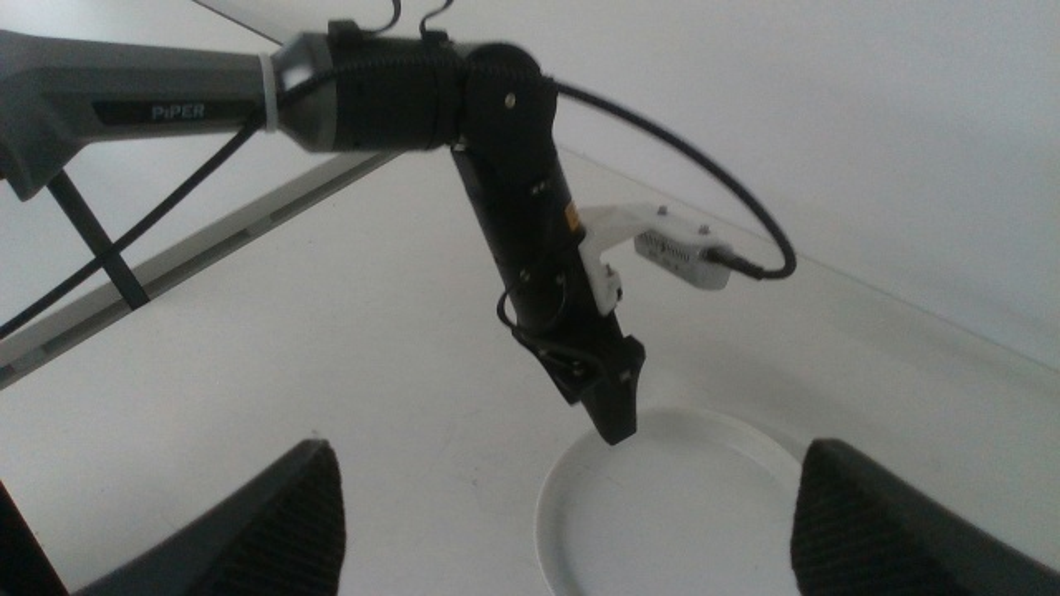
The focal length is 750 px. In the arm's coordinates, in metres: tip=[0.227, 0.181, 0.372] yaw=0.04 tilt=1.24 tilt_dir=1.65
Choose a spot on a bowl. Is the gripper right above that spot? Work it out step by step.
Bowl: at (696, 514)
Where the gripper would land: below the image
Offset right in the image ≈ 0.073 m
Offset up in the image ≈ 0.228 m
Image right, in the arm's axes = (cos(yaw), sin(yaw)) = (cos(0.04), sin(0.04)) = (0.999, 0.040)
Image up, in the arm's axes = (-sin(yaw), cos(yaw)) = (-0.040, 0.999)
Move = offset right · image right + offset up · image up = 0.073 · (0.999, 0.040) + 0.228 · (-0.040, 0.999) = (0.064, 0.231) m
New position = tip + move = (0.227, 0.181) + (0.064, 0.231) = (0.291, 0.412) m
Distance to move = √(0.064² + 0.231²) = 0.240 m
Lined up (within 0.02 m)? 0.240 ≥ 0.02, so no
